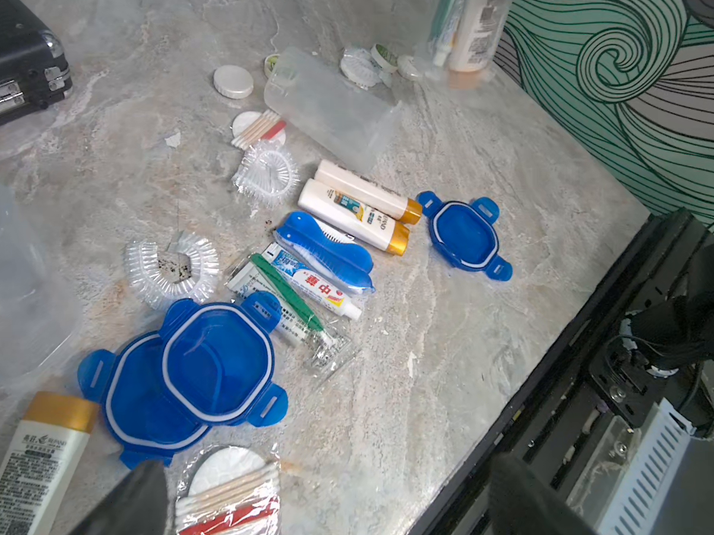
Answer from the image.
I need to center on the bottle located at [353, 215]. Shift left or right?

Relative to the gripper, the bottle located at [353, 215] is on the right.

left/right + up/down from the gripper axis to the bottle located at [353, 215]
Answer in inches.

In the tool frame, pointing the fingers straight at the bottle located at [353, 215] calls for a shift of 1.1 in to the right and 2.8 in down.

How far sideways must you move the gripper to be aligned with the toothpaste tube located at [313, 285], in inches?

The left/right displacement of the toothpaste tube located at [313, 285] relative to the tool tip is 0.5 in to the left.

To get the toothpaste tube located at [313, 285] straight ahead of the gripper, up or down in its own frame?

In the tool frame, the vertical direction toward the toothpaste tube located at [313, 285] is down.

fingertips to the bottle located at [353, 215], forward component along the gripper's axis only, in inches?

The bottle located at [353, 215] lies ahead of the gripper tips, along the gripper axis, by 12.2 in.

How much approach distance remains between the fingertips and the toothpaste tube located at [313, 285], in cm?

Only counting the approach direction, the toothpaste tube located at [313, 285] is forward of the fingertip plane by 24.7 cm.

